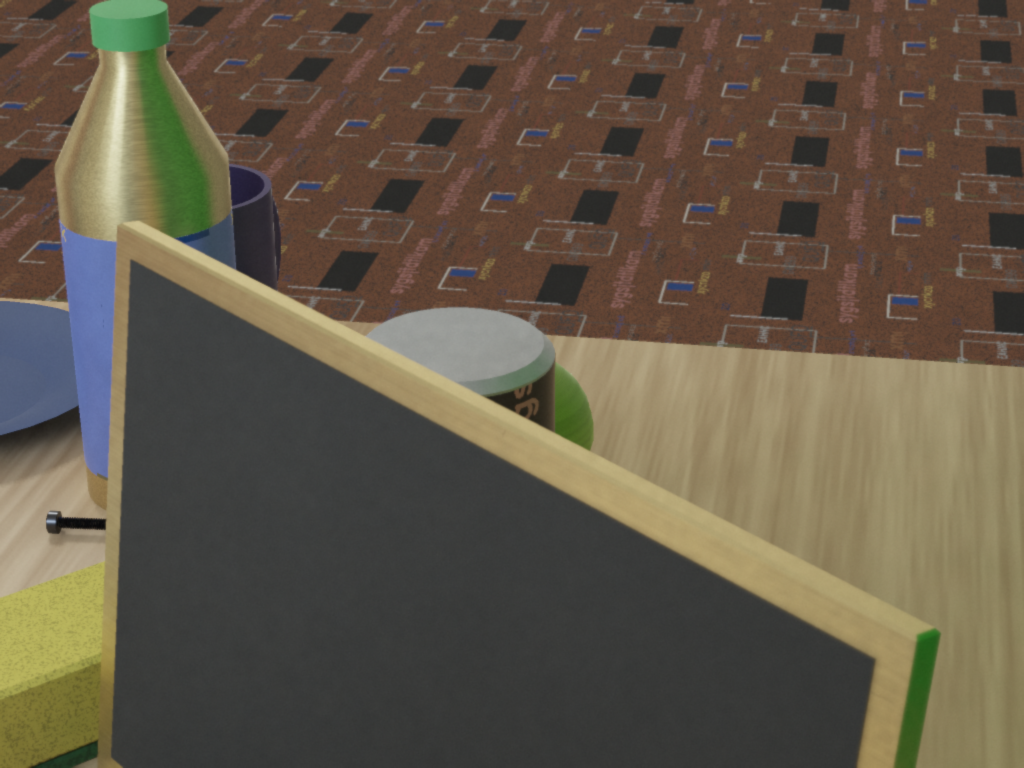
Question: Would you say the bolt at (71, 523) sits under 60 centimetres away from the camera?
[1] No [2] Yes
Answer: 1

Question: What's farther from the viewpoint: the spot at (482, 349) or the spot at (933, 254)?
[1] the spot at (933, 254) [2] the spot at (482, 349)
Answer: 1

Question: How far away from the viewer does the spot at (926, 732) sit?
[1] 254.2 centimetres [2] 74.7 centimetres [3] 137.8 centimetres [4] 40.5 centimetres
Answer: 2

